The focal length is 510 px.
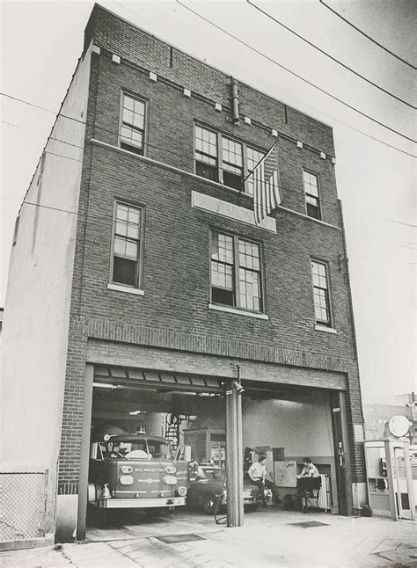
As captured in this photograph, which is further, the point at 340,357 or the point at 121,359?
the point at 340,357

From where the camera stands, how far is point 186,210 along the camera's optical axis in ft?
43.8

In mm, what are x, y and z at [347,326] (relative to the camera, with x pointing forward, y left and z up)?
(16062, -4379, -1348)

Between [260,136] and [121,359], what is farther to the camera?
[260,136]

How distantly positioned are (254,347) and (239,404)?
154 centimetres

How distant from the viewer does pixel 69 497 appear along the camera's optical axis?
9.63m

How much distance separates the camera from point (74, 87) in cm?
1473

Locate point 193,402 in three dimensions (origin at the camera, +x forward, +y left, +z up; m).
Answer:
(15.66, 0.45, -3.64)

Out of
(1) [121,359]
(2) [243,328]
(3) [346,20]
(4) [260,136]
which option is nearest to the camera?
(3) [346,20]

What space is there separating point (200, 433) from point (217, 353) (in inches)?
207

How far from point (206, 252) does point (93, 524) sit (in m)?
7.17

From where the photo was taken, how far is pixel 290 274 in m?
15.1

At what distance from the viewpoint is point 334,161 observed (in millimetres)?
18094

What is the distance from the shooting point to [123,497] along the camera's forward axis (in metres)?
11.5

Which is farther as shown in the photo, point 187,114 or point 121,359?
point 187,114

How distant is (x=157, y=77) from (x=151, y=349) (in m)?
7.53

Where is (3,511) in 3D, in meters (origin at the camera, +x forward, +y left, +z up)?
(10.95, 4.40, -4.90)

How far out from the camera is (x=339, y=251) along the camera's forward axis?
16.9m

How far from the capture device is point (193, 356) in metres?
12.3

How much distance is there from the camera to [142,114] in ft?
44.5

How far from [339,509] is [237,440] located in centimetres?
427

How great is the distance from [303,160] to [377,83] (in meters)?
9.16

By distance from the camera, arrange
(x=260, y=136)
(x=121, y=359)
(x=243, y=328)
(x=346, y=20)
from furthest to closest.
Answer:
(x=260, y=136), (x=243, y=328), (x=121, y=359), (x=346, y=20)
